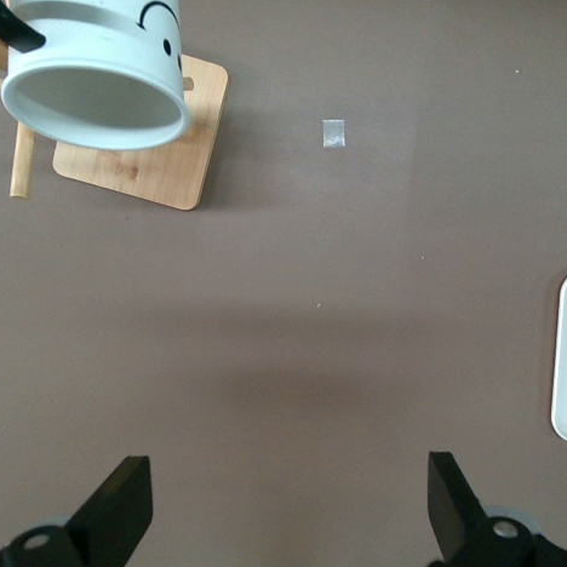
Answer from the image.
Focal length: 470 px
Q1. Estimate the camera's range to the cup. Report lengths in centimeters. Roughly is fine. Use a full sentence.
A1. The camera sees the cup at a depth of 29 centimetres.

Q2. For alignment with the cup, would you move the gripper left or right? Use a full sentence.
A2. The cup lies to the gripper's left.

